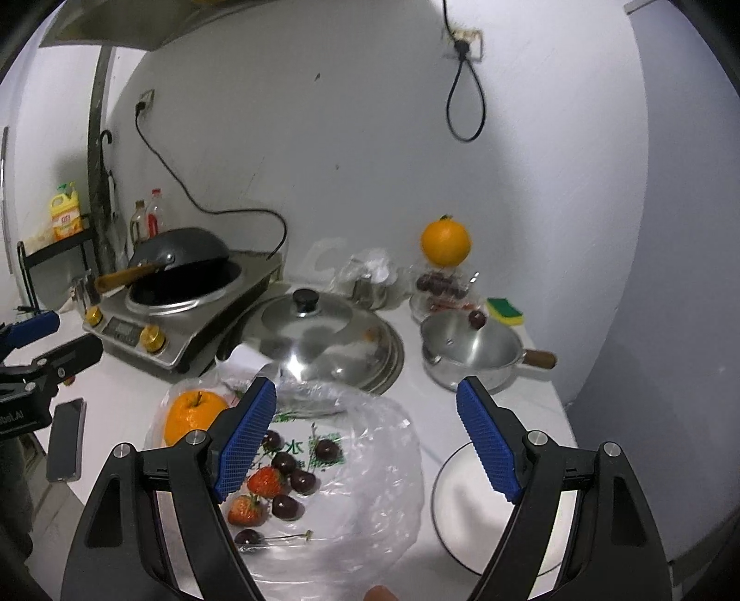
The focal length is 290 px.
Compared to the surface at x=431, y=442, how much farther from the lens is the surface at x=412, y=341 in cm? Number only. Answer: 20
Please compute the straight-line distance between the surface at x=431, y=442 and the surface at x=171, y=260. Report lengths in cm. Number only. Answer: 57
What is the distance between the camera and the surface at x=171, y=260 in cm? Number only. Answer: 48
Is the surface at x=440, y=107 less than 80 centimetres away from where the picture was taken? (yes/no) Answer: Yes
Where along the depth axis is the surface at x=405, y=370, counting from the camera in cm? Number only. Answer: 44
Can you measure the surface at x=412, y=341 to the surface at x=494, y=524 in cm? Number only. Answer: 35
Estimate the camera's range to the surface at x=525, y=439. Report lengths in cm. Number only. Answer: 7
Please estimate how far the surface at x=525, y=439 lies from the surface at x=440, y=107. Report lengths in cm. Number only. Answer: 65
